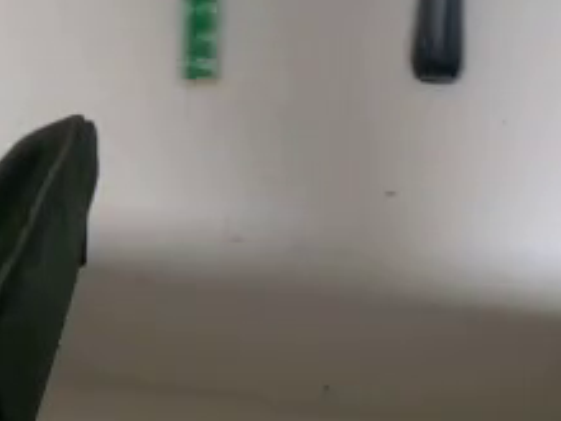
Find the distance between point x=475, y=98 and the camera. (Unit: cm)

35.5 centimetres.

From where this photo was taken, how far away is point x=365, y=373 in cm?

38.5 centimetres.

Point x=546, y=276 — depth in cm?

36.6 centimetres.

